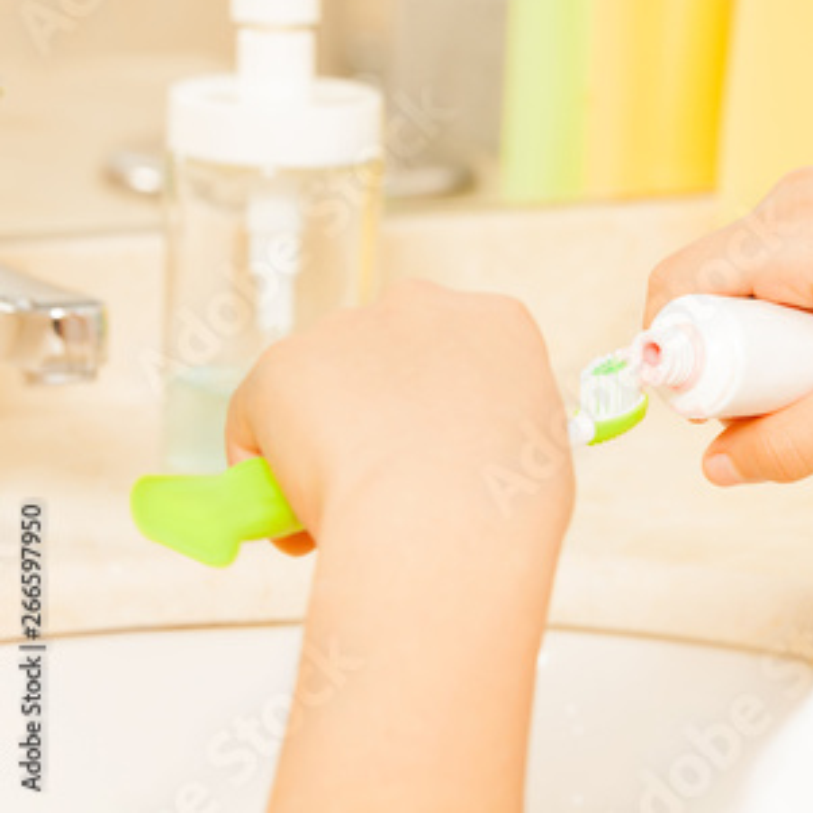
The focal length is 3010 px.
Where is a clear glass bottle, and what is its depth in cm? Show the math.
Pixel: (252, 279)
Opposite edges: (166, 460), (322, 168)
Apparent size = √((322 - 166)² + (460 - 168)²) = 331 px
True size ≈ 11.0 cm
Depth = focal length × true size / apparent size = 3010 × 11.0 / 331 = 100.0 cm
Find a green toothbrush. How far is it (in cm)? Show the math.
Pixel: (268, 509)
Opposite edges: (144, 530), (641, 390)
Apparent size = √((641 - 144)² + (530 - 390)²) = 516 px
True size ≈ 12.9 cm
Depth = focal length × true size / apparent size = 3010 × 12.9 / 516 = 75.2 cm
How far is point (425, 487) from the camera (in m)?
0.73
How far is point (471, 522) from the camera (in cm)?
73.5
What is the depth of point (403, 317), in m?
0.78
